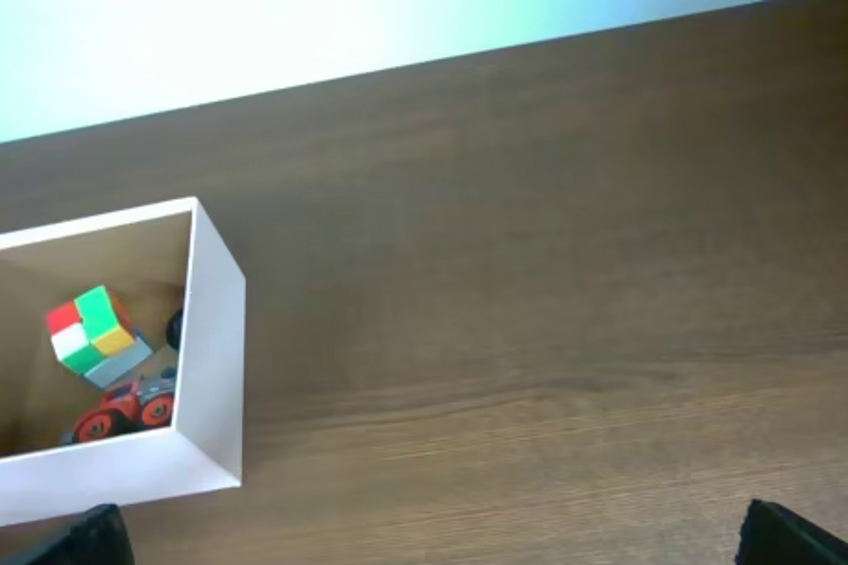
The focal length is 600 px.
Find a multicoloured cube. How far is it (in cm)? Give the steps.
Location: (89, 331)
Opposite edges: (59, 360), (124, 318)
Size in the image = sqrt((124 - 59)^2 + (360 - 318)^2) = 77 px
True size: about 5.5 cm
Distance from the camera = focal length * true size / size in the image = 600 * 5.5 / 77 = 42.9 cm
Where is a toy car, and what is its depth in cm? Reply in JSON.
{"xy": [135, 407], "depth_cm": 41.1}
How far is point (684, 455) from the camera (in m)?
0.394
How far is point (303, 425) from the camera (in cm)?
44.1
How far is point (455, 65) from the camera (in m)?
0.651
